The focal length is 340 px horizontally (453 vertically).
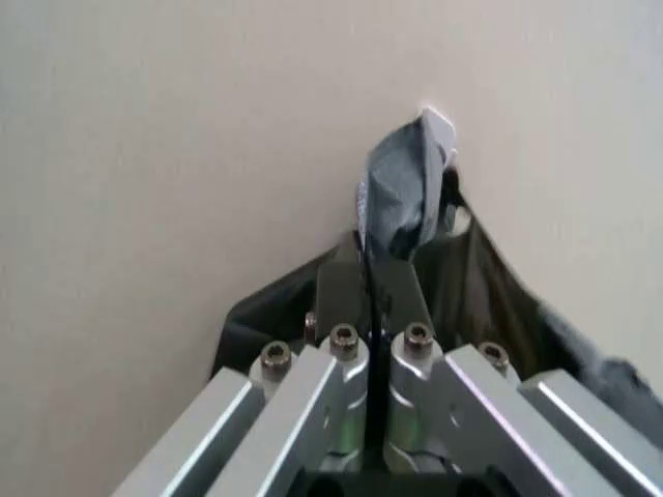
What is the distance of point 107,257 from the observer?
25.3 cm

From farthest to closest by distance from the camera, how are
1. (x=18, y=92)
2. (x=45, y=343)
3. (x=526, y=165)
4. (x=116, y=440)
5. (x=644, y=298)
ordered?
1. (x=644, y=298)
2. (x=526, y=165)
3. (x=116, y=440)
4. (x=45, y=343)
5. (x=18, y=92)

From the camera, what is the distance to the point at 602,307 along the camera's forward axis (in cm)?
53.3

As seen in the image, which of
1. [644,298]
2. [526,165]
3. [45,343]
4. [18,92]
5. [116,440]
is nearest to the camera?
[18,92]

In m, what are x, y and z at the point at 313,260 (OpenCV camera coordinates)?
(-0.017, 0.008, 0.317)

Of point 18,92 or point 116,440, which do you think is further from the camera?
point 116,440

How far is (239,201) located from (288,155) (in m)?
0.05

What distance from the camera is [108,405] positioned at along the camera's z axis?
27.2 centimetres

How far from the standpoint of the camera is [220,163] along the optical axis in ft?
0.89

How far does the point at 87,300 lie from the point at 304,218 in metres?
0.18

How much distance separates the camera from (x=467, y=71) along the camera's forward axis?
34.8cm

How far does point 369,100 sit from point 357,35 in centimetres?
4.3

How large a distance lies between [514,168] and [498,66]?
0.09 meters

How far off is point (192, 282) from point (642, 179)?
0.64 m

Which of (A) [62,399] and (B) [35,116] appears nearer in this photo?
(B) [35,116]

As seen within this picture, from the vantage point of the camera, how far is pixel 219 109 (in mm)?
264

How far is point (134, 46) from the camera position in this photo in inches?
9.23

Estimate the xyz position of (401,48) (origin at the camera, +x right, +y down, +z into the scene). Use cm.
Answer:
(6.5, -14.1, 31.4)

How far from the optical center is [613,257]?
0.52 metres

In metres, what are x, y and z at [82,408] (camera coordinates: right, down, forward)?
(-0.199, 0.095, 0.265)

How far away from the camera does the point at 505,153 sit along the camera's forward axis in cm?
39.1

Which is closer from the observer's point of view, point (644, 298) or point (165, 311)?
point (165, 311)

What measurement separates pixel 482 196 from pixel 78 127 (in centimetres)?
38.5
